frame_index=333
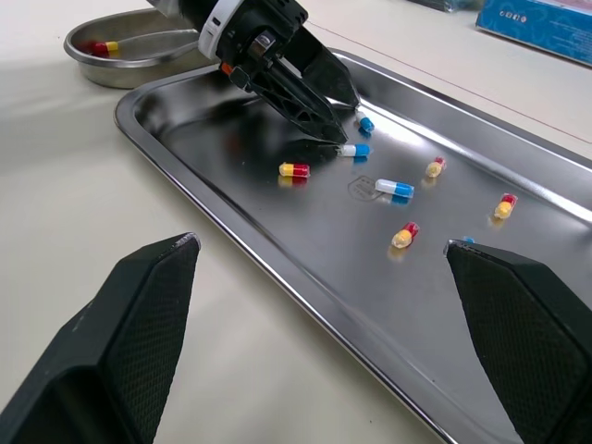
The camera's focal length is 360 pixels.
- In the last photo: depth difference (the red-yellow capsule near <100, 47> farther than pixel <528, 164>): 7.2 cm
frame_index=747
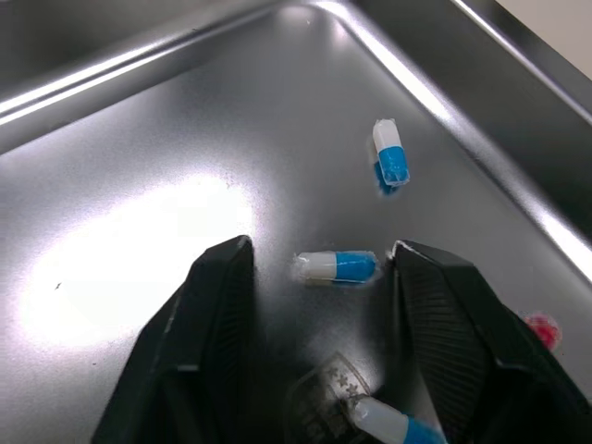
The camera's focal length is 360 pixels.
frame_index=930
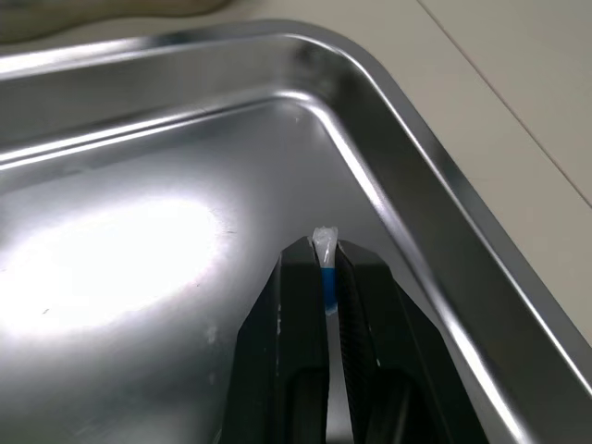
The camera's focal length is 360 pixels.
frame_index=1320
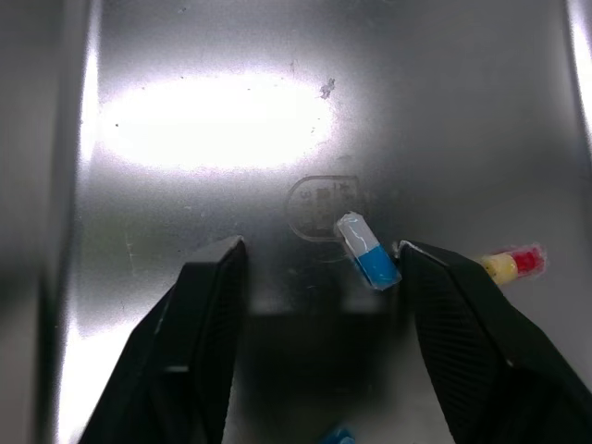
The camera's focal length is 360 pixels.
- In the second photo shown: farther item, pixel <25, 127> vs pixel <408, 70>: pixel <408, 70>
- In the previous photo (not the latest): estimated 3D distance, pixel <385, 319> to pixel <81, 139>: 13.8 cm
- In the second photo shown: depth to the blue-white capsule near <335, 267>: 9.7 cm
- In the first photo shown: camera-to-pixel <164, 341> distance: 7.5 cm
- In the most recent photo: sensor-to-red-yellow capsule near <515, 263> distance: 10.3 cm
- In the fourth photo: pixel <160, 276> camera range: 9.8 cm
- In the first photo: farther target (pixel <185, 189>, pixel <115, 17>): pixel <115, 17>
